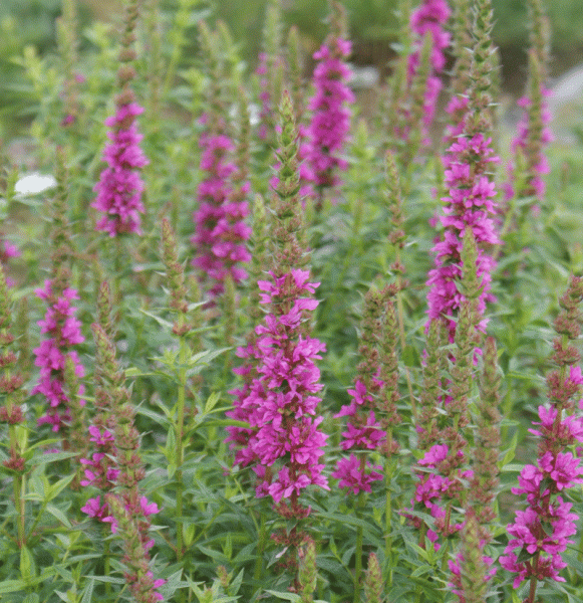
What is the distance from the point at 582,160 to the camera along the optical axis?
8945 mm

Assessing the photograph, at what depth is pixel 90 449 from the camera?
3.64 meters

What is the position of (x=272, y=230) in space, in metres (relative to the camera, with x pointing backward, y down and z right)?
(-2.94, -0.26, -0.07)

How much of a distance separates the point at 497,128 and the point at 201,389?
324 centimetres

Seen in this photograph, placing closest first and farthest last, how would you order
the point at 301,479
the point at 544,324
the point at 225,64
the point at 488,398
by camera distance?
the point at 488,398 → the point at 301,479 → the point at 544,324 → the point at 225,64

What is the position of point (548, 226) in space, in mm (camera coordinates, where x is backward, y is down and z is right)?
(-5281, -499, 1715)

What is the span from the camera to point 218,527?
3.52m

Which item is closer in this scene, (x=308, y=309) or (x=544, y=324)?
(x=308, y=309)

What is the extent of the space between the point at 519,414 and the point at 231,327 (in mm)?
2341

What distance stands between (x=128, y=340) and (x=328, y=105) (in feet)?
7.40

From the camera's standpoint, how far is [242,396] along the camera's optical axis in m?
3.25

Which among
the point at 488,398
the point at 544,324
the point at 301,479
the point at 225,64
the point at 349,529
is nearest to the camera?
the point at 488,398

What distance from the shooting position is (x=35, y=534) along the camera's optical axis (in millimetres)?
3396

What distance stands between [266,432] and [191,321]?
1.12 m

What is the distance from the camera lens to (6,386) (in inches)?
118

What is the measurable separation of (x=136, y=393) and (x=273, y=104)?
7.15 ft

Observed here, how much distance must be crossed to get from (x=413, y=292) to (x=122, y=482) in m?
2.78

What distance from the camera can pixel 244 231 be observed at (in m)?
4.59

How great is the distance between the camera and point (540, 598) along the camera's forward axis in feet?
9.99

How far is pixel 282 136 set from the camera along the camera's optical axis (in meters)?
2.59

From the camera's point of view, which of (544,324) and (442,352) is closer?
(442,352)

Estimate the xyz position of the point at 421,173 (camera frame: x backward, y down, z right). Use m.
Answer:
(-5.44, -0.88, 0.90)
